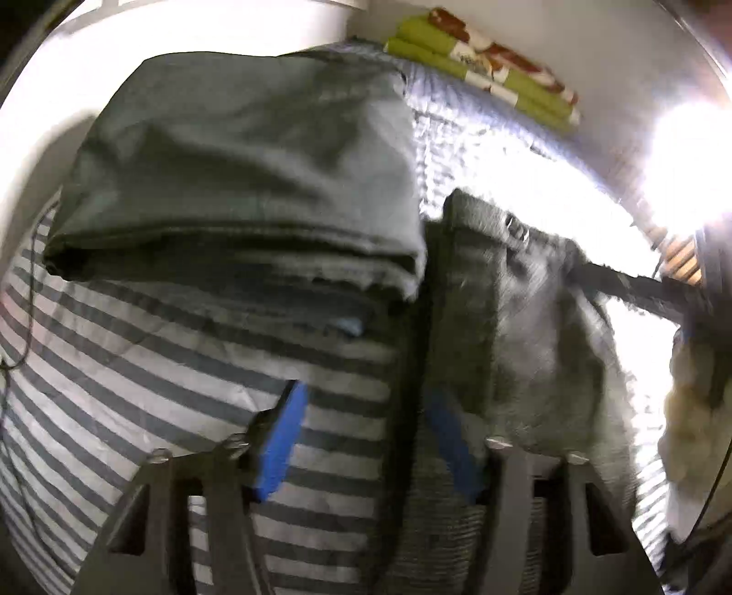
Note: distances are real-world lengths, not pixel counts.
- Q: distance between the point at (x=292, y=215) and the point at (x=449, y=135)? Roughly is fine. Use a full sentence.
- The segment joining the point at (x=292, y=215) and the point at (x=449, y=135) has a length of 39 cm.
- For this image, determine the depth of the point at (x=292, y=215). Roughly is fine. Use a full sentence.
- The camera sees the point at (x=292, y=215) at a depth of 12 cm.
- which is nearer, the point at (x=449, y=135) or the point at (x=251, y=276)
Use a full sentence.
- In this photo, of the point at (x=449, y=135) and the point at (x=251, y=276), the one closer to the camera is the point at (x=251, y=276).
